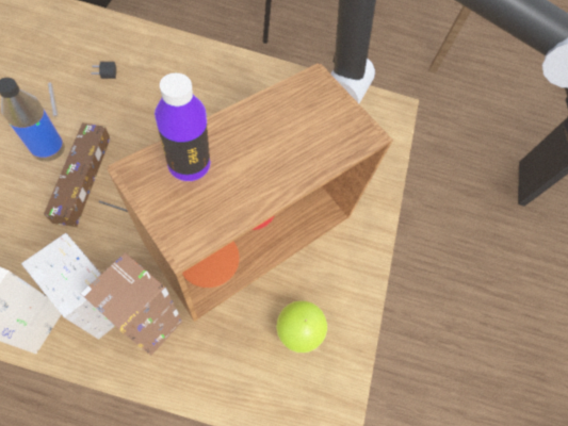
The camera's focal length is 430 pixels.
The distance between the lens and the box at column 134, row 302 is 51.4 cm.
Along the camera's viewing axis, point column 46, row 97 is 87.1 cm out.
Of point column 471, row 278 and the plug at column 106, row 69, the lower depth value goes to the plug at column 106, row 69.
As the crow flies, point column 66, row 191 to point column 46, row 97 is 25.3 cm.
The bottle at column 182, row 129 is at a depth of 44.8 cm.
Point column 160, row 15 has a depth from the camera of 226.4 cm.
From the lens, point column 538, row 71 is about 238.2 cm away.
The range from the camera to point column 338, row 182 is 77.7 cm.
